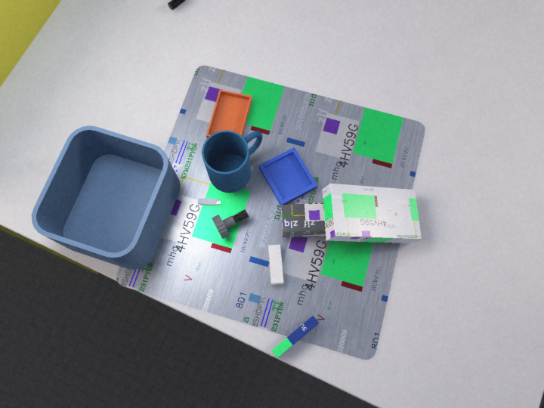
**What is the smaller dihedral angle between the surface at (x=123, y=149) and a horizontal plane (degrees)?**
About 90°.

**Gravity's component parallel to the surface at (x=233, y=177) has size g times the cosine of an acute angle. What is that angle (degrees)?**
About 0°.

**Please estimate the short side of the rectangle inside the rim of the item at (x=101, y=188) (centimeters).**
About 14.9 centimeters.

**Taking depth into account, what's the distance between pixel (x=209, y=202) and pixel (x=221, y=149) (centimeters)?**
About 9.2 centimeters.

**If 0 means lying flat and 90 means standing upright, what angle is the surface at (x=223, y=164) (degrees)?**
About 0°.

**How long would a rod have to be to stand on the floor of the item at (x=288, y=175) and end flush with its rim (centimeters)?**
About 0.8 centimeters.

